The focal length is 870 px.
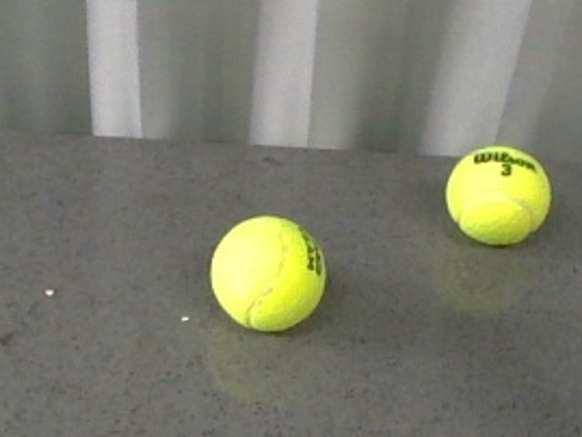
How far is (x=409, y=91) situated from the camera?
720 millimetres

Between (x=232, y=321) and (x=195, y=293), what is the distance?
34mm

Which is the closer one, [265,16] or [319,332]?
[319,332]

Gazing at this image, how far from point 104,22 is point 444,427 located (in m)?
0.387

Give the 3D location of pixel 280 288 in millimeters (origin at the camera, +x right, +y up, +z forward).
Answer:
(-7, -39, 486)

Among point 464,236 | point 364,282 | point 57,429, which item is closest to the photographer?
point 57,429

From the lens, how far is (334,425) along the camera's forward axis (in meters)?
0.463

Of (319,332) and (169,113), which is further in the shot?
(169,113)

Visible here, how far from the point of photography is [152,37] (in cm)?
65.6

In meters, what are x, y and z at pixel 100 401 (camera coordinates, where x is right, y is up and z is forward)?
(-0.102, -0.098, 0.457)

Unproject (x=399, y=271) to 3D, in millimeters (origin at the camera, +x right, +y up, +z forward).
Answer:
(71, -35, 586)

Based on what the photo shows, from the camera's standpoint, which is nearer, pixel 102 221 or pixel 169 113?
pixel 102 221

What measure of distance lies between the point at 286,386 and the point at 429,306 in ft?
0.402

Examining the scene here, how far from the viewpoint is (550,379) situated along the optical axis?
512 mm

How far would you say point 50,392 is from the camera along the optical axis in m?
0.457

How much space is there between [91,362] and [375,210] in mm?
255

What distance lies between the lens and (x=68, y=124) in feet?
2.392

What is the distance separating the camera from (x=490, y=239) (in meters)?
0.611

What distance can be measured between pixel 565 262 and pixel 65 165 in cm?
37.1

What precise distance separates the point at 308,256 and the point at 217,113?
0.865ft

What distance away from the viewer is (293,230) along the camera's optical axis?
50.1 centimetres

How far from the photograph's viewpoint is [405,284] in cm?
57.5

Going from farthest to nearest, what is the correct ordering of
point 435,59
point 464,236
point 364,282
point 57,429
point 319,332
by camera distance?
point 435,59
point 464,236
point 364,282
point 319,332
point 57,429
